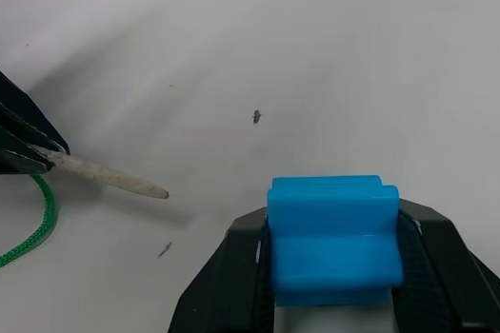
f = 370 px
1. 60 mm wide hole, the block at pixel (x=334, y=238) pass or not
yep
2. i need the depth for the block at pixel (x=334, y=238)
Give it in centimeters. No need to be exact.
8 cm
